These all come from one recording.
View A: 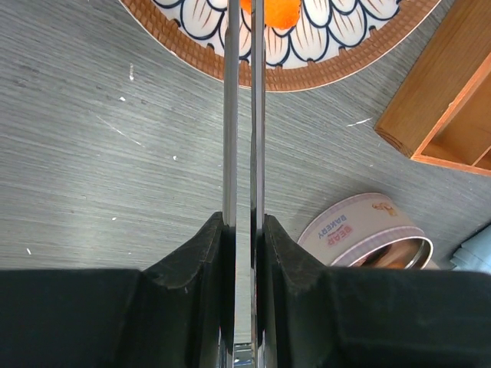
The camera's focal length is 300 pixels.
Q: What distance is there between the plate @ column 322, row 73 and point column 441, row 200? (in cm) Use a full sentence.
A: A straight line from the plate @ column 322, row 73 to point column 441, row 200 would be 31.8 cm long.
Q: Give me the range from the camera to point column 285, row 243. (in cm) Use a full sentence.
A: Point column 285, row 243 lies at roughly 10.3 cm from the camera.
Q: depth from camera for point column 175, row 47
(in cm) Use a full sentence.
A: The camera sees point column 175, row 47 at a depth of 14.2 cm.
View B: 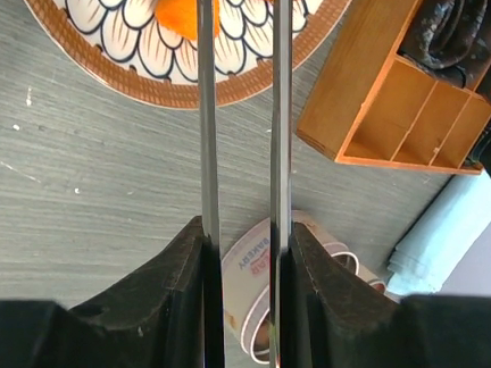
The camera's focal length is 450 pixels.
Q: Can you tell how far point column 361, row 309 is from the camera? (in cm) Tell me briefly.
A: Point column 361, row 309 sits 7.5 cm from the camera.
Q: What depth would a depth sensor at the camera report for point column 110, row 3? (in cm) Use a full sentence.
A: The range from the camera to point column 110, row 3 is 20.7 cm.
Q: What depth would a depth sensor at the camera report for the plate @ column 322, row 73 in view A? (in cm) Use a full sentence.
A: The plate @ column 322, row 73 in view A has a depth from the camera of 17.9 cm.
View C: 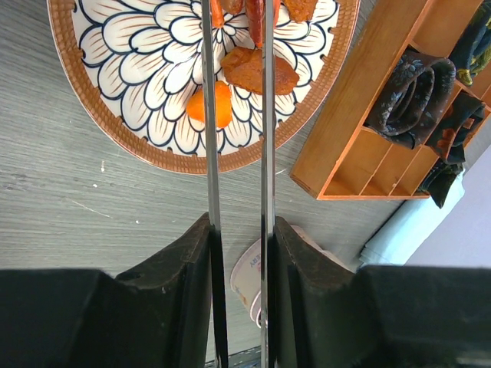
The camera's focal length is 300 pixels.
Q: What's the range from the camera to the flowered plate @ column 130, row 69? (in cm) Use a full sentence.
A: The distance between the camera and the flowered plate @ column 130, row 69 comes out to 18.5 cm.
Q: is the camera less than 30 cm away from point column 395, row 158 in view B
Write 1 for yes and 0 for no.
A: 0
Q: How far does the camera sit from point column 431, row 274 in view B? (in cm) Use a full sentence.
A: The camera is separated from point column 431, row 274 in view B by 70.5 cm.
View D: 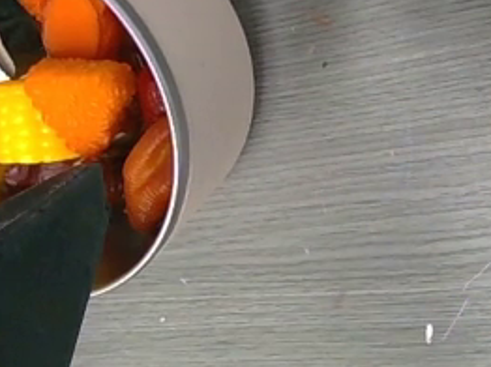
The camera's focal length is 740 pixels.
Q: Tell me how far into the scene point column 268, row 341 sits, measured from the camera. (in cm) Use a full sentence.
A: The range from the camera to point column 268, row 341 is 30.4 cm.
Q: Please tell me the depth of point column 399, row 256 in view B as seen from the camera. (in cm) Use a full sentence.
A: Point column 399, row 256 in view B has a depth from the camera of 66.1 cm.
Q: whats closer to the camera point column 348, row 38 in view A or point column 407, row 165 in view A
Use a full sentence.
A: Of point column 407, row 165 in view A and point column 348, row 38 in view A, the one nearer the lens is point column 348, row 38 in view A.
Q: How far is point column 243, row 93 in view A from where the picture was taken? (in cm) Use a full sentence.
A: Point column 243, row 93 in view A sits 21.0 cm from the camera.
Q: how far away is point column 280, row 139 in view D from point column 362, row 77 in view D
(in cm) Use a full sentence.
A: Between point column 362, row 77 in view D and point column 280, row 139 in view D, the distance is 3.9 cm.
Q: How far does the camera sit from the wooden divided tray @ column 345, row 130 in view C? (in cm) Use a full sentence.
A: The wooden divided tray @ column 345, row 130 in view C has a depth from the camera of 30.2 cm.
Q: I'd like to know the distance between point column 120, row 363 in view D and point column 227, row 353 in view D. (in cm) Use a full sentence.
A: As the crow flies, point column 120, row 363 in view D to point column 227, row 353 in view D is 5.4 cm.
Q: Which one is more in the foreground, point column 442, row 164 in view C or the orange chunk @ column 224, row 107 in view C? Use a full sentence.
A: Of the two, point column 442, row 164 in view C and the orange chunk @ column 224, row 107 in view C, the one nearest the camera is the orange chunk @ column 224, row 107 in view C.
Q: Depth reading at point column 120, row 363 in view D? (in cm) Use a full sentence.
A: The range from the camera to point column 120, row 363 in view D is 34.0 cm.
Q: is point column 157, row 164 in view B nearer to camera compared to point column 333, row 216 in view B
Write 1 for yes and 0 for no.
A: 1
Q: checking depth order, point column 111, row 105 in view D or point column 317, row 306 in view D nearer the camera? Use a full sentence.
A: The nearer to the camera, of point column 111, row 105 in view D and point column 317, row 306 in view D, is point column 111, row 105 in view D.
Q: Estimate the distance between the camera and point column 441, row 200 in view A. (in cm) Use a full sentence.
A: Looking through the camera, point column 441, row 200 in view A is about 39.7 cm away.
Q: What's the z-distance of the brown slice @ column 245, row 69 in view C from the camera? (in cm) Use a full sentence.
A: The depth of the brown slice @ column 245, row 69 in view C is 21.6 cm.
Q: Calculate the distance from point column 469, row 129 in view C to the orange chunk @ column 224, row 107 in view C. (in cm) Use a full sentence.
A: The segment joining point column 469, row 129 in view C and the orange chunk @ column 224, row 107 in view C has a length of 39.8 cm.
